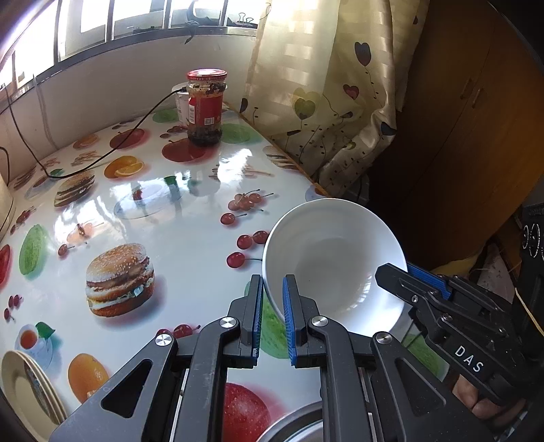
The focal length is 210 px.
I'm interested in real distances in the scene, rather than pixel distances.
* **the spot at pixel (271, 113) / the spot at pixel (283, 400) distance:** 20.9 inches
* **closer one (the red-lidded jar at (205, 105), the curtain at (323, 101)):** the red-lidded jar
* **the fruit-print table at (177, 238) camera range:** 8.9 inches
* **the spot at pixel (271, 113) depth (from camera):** 17.7 inches
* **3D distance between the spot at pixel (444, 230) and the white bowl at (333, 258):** 33.7 inches
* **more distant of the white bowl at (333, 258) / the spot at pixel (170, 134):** the spot at pixel (170, 134)
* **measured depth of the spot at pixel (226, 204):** 10.6 inches
